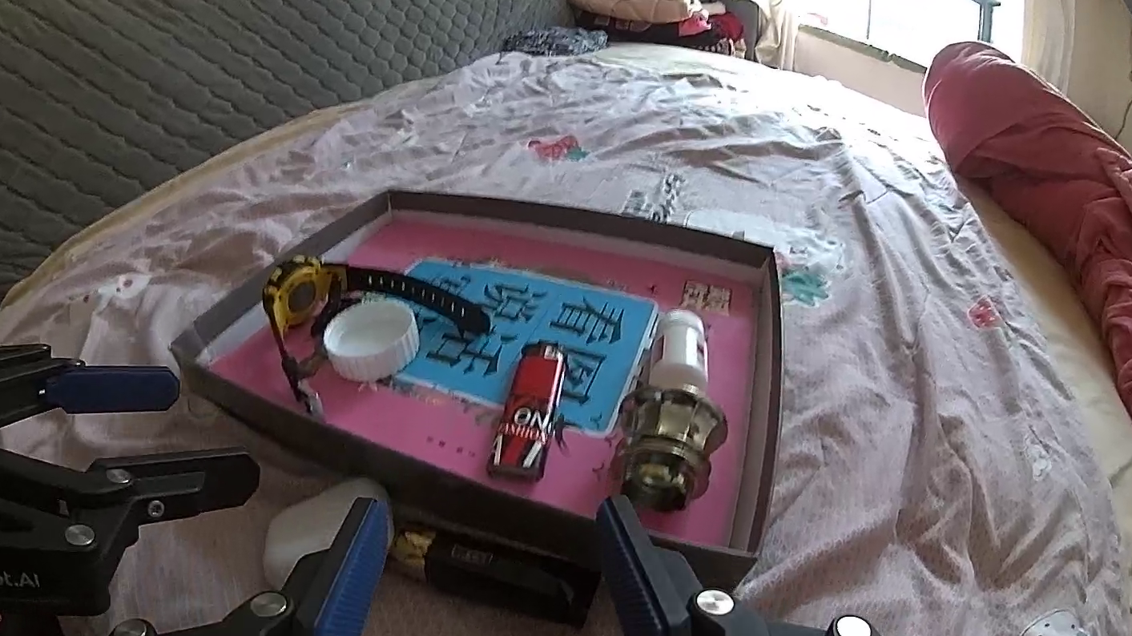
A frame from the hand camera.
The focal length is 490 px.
1. How much distance separates the camera from the small white bottle seen at 680,364? Reply in plain English.
Roughly 7.8 inches.
2. I'm about to grab the red lighter. How wide is it? Reply in plain English.
Best guess: 0.9 inches.
